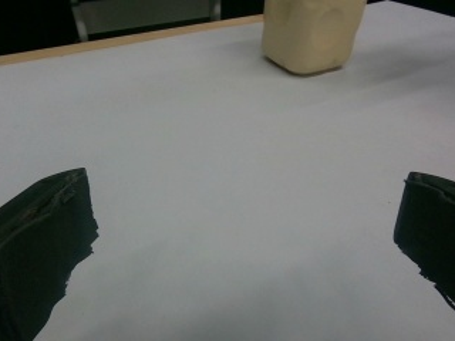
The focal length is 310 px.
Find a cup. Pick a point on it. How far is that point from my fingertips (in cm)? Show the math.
Where the fingertips would meet: pixel (241, 191), depth ≈ 11.4 cm
Cup: pixel (313, 33), depth ≈ 30.2 cm
Forward = object depth - fingertip depth = 30.2 - 11.4 = 18.8 cm
Right of the fingertips ≈ 8.7 cm
Down from the fingertips ≈ -14.3 cm
Distance = sqrt(forward^2 + right^2 + down^2) = sqrt(18.8^2 + 8.7^2 + (-14.3)^2) = 25.2 cm
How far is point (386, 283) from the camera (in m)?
0.157
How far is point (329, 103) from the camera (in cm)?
29.5
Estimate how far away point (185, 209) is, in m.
0.193
